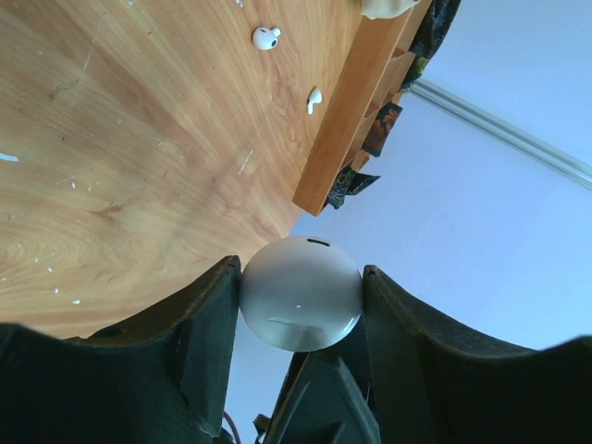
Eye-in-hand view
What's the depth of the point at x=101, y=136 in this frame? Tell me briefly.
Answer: 18.1 centimetres.
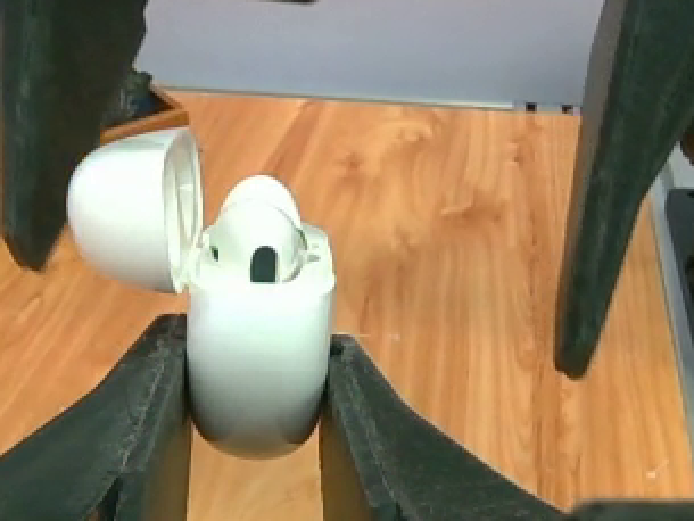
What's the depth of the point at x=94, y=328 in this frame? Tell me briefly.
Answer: 50.4 centimetres.
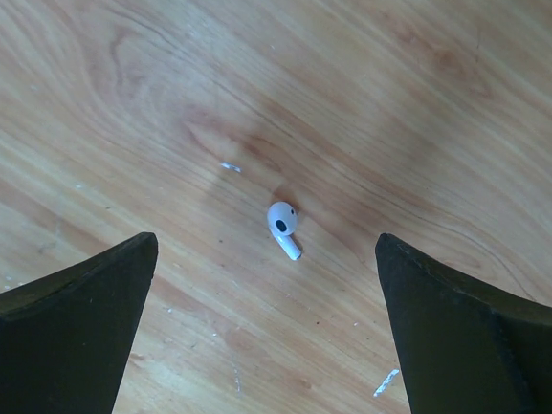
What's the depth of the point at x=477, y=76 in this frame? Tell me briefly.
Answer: 14.2 centimetres.
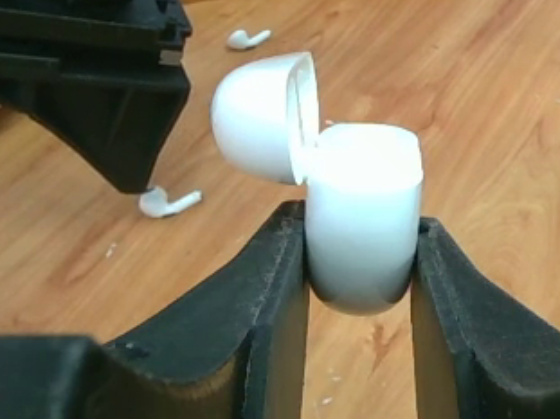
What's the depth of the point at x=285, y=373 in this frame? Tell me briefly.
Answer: 10.3 centimetres.
